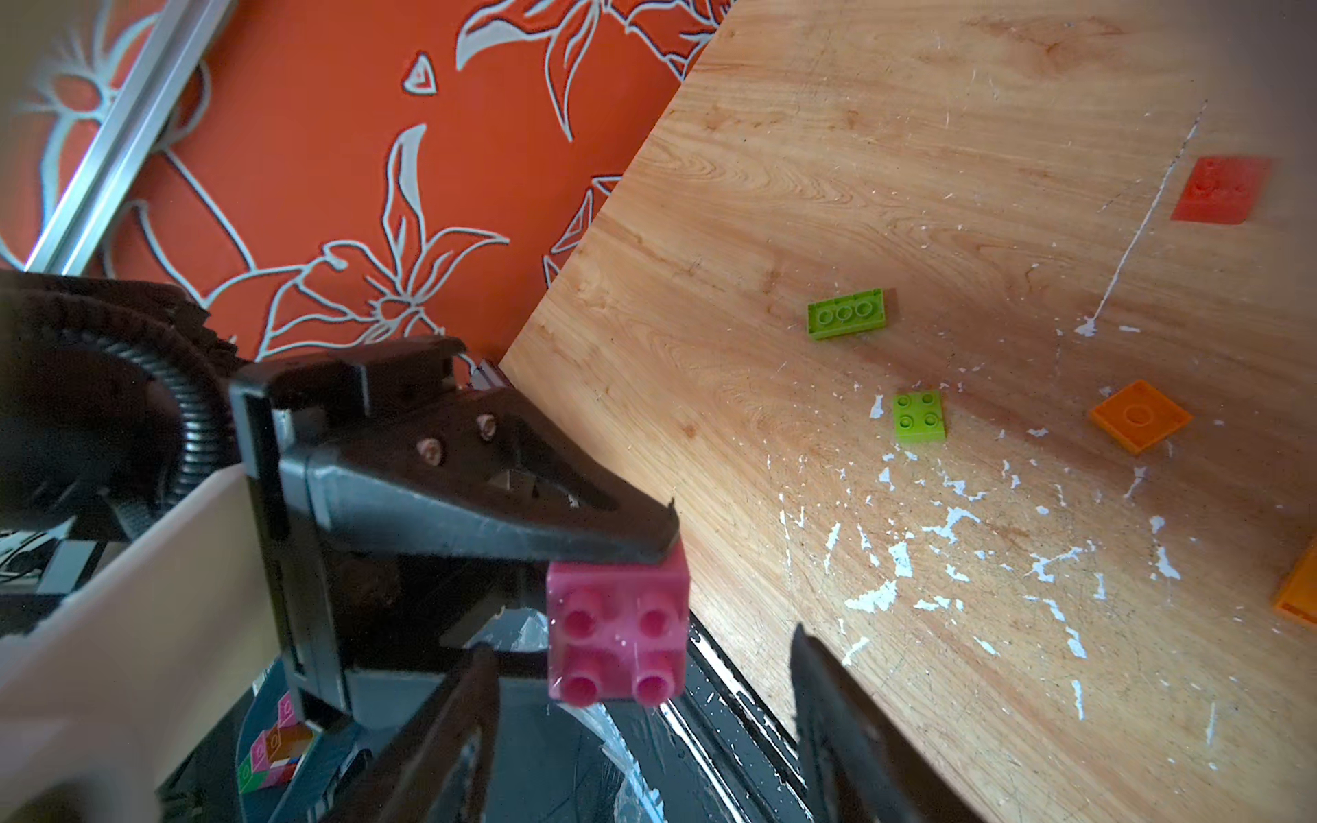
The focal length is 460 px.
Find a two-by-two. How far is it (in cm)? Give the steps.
Position in the image: (918, 418)
Edge pixels: (916, 392), (921, 442)
Size in the image = sqrt((921 - 916)**2 + (442 - 392)**2) = 50 px
Real size ~ 3.6 cm
Distance from the camera = focal length * real size / size in the image = 460 * 3.6 / 50 = 33.1 cm
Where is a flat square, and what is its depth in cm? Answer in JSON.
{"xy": [1139, 415], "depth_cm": 28.4}
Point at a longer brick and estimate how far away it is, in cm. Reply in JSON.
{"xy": [849, 315], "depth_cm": 41.1}
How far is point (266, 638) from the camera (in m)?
0.12
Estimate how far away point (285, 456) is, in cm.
11.3
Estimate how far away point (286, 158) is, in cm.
50.2
